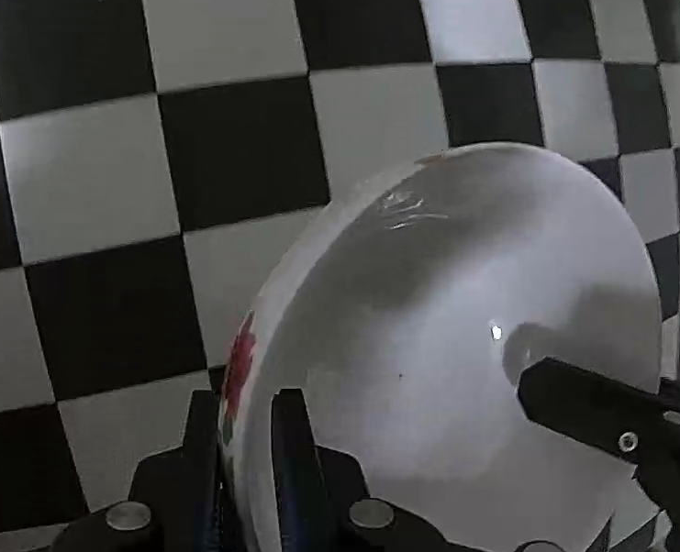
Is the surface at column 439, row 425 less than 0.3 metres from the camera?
yes

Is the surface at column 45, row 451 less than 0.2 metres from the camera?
yes

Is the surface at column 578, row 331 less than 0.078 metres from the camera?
no

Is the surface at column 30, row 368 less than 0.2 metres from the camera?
yes

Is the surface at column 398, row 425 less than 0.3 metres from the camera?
yes

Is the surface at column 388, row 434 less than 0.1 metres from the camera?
no

